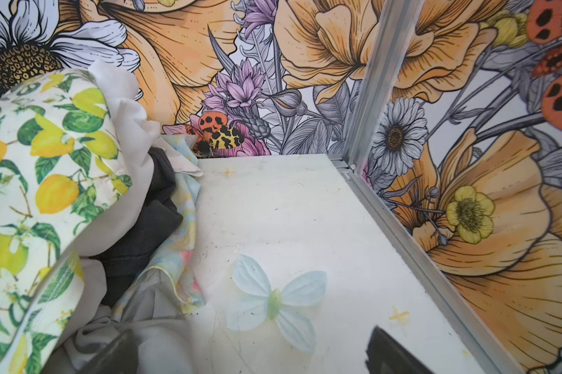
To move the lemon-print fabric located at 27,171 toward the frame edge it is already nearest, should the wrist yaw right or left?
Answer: right
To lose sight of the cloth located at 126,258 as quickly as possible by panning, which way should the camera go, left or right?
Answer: right
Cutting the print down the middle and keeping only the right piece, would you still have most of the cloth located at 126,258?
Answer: no
